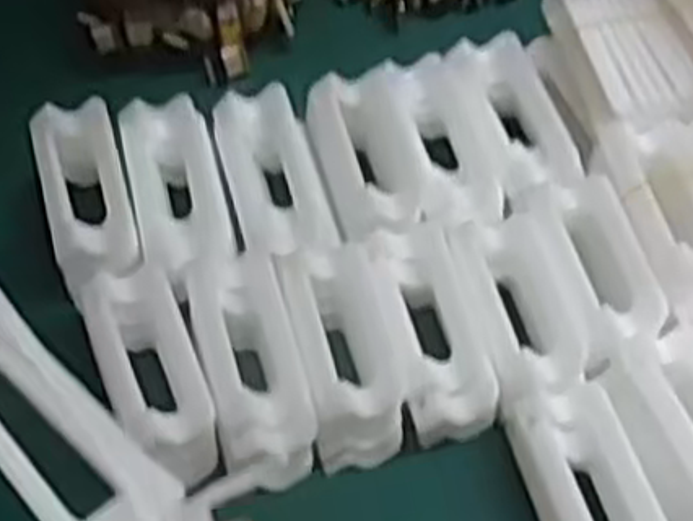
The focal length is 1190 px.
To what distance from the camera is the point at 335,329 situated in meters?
0.736

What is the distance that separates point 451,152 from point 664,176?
145 mm

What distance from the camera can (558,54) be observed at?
0.842 m

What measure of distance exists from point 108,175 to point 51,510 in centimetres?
36.9

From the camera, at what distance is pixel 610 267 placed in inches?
28.75

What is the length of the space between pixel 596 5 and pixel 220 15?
0.263m

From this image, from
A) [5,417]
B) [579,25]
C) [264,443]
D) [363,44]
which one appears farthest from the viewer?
[363,44]

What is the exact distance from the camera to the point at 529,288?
72.7 cm

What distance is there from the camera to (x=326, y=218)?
749 mm

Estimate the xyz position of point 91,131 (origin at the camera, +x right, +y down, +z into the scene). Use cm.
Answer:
(-16.2, -8.1, 76.3)

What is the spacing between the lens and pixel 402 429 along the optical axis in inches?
27.31

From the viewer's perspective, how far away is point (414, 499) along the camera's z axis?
2.266ft

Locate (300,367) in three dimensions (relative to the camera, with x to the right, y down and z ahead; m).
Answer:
(-0.026, 0.060, 0.667)

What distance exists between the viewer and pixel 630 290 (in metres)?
0.715

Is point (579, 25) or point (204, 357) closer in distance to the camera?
point (204, 357)

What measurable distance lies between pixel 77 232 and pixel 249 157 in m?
0.135

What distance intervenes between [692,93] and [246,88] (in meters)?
0.288

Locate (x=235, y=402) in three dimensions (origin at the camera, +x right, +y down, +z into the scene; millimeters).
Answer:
(-62, 79, 653)

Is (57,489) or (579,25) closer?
(57,489)

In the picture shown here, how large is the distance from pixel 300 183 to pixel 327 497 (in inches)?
8.01

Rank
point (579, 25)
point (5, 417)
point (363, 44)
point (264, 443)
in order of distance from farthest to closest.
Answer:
point (363, 44)
point (579, 25)
point (264, 443)
point (5, 417)

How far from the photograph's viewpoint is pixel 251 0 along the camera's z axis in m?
0.884
